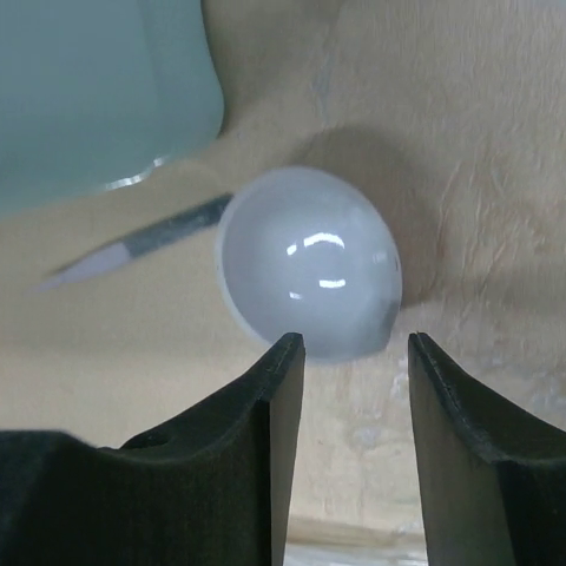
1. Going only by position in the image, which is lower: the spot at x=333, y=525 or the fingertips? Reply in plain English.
The spot at x=333, y=525 is lower in the image.
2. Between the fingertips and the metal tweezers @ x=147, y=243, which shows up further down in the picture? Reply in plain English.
In the picture, the fingertips appear further down.
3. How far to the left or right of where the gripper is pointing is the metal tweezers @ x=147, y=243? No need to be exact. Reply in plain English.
Maybe 9 cm left.
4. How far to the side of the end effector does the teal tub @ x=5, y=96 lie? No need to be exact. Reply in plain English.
Close to 7 cm left.
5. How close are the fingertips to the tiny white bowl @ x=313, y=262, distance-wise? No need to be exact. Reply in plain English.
3 cm in a straight line.
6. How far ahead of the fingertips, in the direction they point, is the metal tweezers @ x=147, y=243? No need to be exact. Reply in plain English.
I'd say 7 cm.
